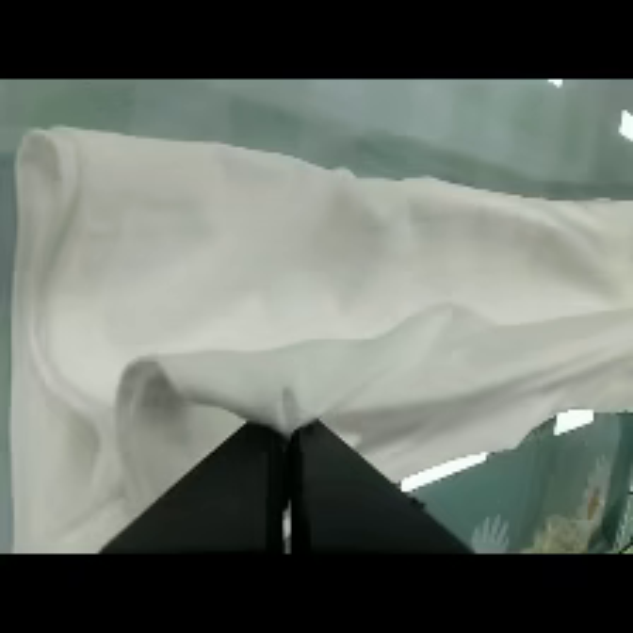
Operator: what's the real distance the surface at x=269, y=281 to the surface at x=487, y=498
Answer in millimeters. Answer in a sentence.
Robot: The estimated distance from the surface at x=487, y=498 to the surface at x=269, y=281 is 311 millimeters.
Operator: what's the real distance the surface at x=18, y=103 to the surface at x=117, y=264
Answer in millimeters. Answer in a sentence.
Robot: The estimated distance from the surface at x=117, y=264 to the surface at x=18, y=103 is 55 millimeters.
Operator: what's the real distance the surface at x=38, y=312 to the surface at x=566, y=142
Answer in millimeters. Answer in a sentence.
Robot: The estimated distance from the surface at x=566, y=142 to the surface at x=38, y=312 is 410 millimeters.
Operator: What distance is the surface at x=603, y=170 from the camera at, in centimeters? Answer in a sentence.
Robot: The surface at x=603, y=170 sits 55.0 centimeters from the camera.
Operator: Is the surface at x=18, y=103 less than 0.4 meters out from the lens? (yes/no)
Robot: Yes.
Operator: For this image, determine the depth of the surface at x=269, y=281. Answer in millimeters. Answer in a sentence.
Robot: The estimated depth of the surface at x=269, y=281 from the camera is 264 millimeters.
